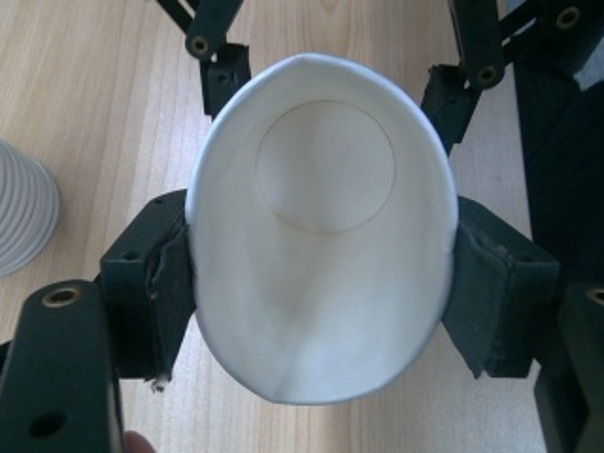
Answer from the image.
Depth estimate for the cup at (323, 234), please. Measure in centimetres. about 15.8 cm
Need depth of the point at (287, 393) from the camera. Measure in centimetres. about 9.6 cm
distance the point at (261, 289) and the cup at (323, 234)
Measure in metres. about 0.045 m
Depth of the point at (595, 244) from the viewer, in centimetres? about 24.5 cm
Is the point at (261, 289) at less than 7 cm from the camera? no
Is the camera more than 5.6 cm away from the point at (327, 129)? yes
